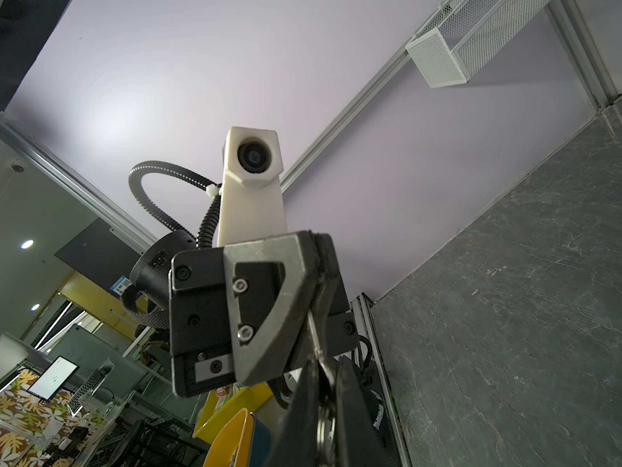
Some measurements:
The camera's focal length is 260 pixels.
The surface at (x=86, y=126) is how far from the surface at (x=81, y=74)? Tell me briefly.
I'd say 10.2 centimetres.
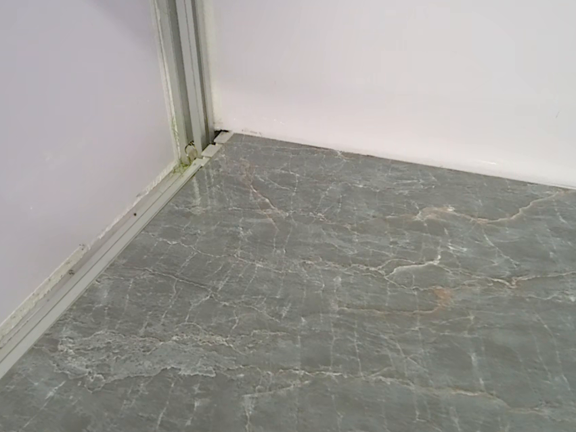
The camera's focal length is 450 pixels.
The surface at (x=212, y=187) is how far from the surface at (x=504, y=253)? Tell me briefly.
I'd say 23.2 centimetres.
